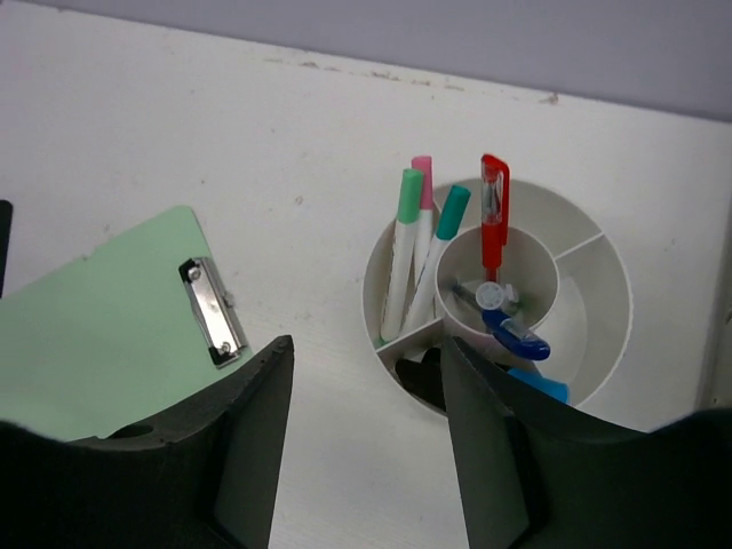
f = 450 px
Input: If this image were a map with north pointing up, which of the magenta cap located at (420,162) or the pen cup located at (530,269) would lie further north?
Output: the magenta cap
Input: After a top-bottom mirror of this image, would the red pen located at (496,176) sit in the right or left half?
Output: right
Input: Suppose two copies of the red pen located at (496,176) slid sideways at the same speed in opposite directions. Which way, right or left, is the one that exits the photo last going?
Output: left
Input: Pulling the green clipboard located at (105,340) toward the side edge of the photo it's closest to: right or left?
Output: left
